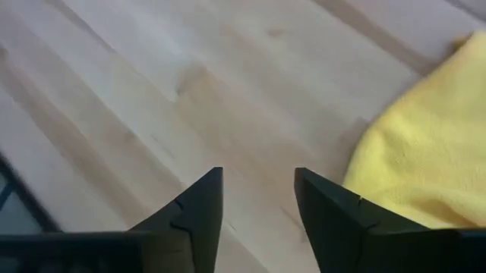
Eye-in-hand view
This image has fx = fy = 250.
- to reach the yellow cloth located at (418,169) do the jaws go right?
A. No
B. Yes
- B
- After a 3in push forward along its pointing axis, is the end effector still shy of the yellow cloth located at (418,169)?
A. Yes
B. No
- B
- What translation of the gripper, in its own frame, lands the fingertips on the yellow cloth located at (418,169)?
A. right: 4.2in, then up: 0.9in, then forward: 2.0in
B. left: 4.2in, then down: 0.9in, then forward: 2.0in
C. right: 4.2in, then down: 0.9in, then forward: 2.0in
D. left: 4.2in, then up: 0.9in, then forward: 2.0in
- C
